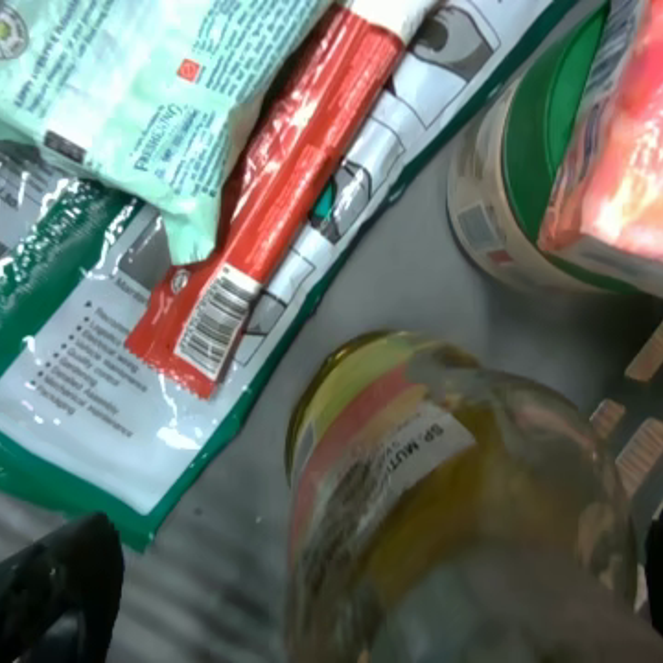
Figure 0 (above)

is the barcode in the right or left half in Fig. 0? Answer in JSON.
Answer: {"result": "left"}
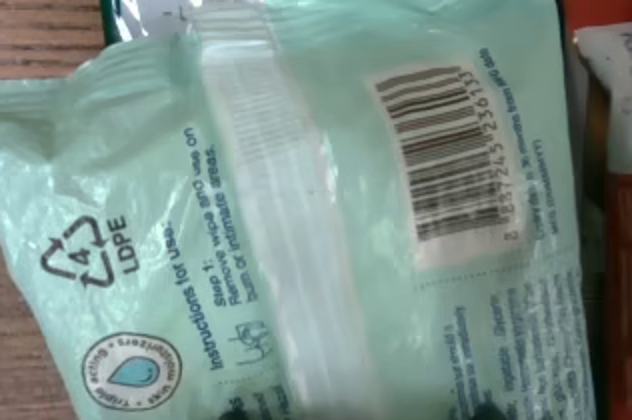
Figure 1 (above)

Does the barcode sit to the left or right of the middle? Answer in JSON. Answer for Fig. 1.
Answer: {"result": "right"}
